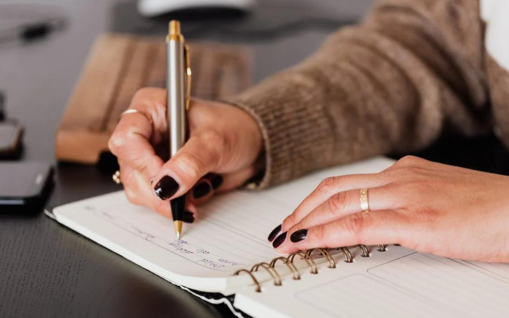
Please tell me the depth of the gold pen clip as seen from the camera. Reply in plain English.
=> About 56.1 cm from the camera.
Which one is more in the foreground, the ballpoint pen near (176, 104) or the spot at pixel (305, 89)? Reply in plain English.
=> The closer one is the ballpoint pen near (176, 104).
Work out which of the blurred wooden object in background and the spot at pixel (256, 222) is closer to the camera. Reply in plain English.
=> The closer one is the spot at pixel (256, 222).
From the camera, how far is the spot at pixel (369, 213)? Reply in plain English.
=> Maybe 47.4 cm.
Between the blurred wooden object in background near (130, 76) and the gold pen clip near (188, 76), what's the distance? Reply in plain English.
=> 19.4 cm
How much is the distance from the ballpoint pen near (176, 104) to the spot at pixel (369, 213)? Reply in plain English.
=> Straight line: 14.2 cm.
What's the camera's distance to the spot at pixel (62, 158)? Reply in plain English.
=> The depth is 63.7 cm.
